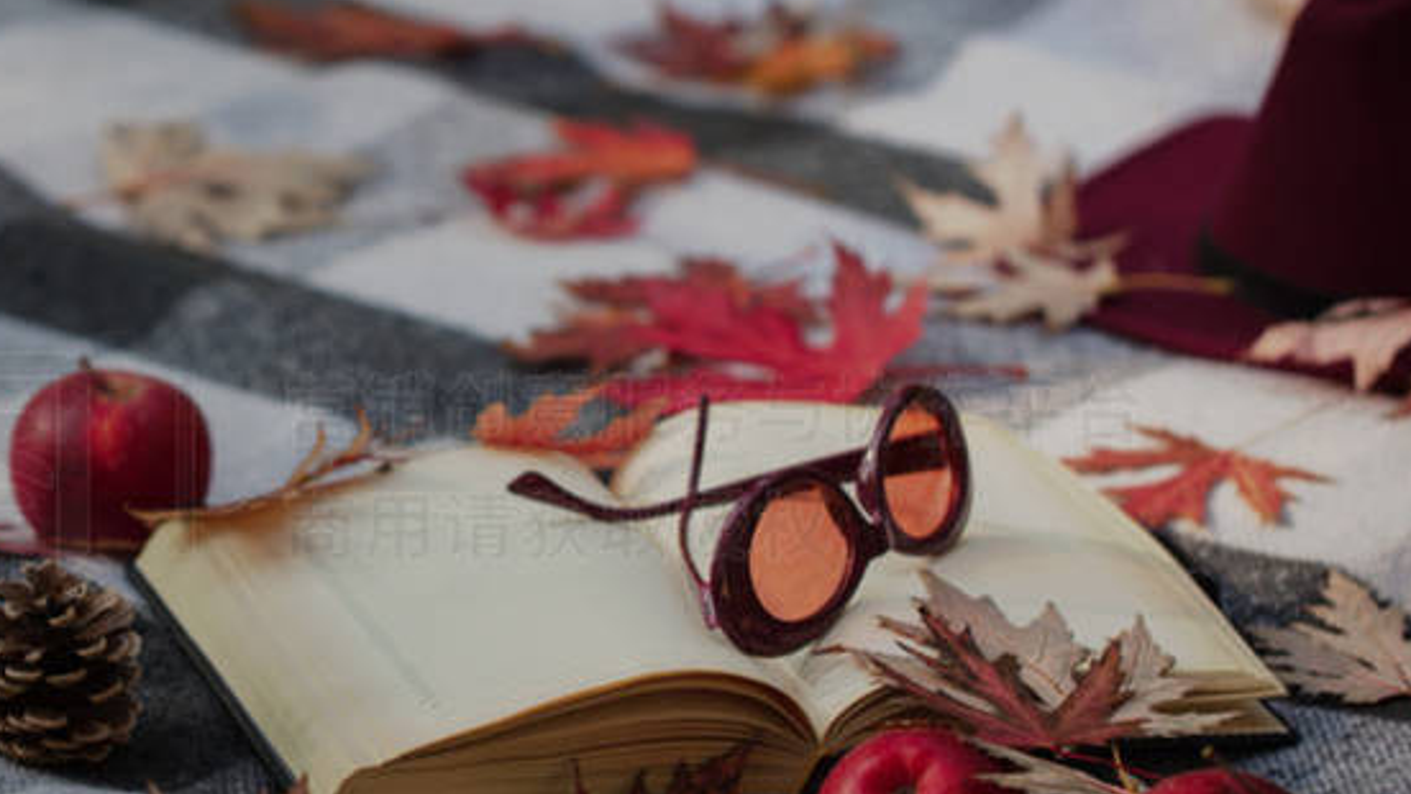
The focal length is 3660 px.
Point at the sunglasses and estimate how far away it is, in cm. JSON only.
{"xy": [807, 523], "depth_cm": 100.4}
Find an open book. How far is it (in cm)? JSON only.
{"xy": [608, 623], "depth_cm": 98.8}
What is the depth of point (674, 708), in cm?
96.7
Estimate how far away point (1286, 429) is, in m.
1.205
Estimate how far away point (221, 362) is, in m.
1.266
